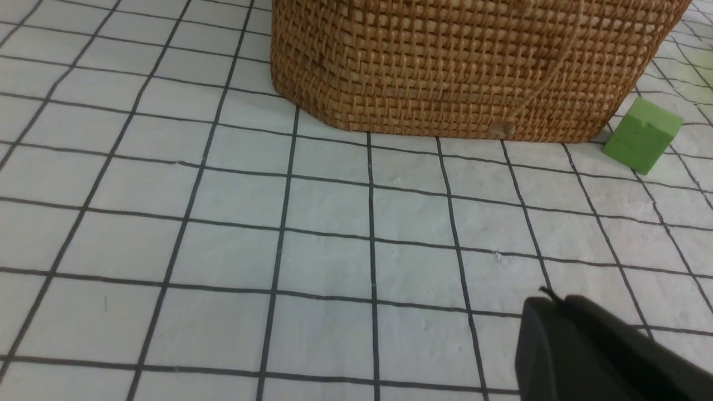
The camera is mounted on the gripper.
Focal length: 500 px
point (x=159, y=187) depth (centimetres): 25.7
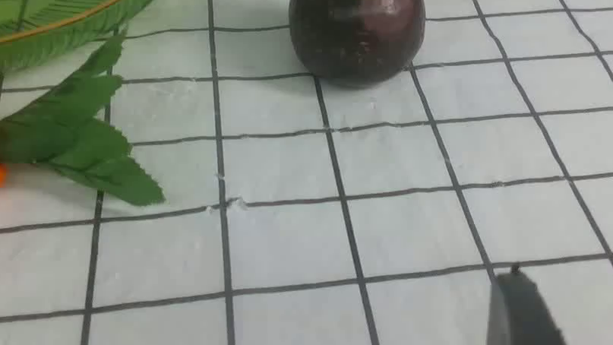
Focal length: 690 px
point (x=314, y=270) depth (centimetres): 24.8
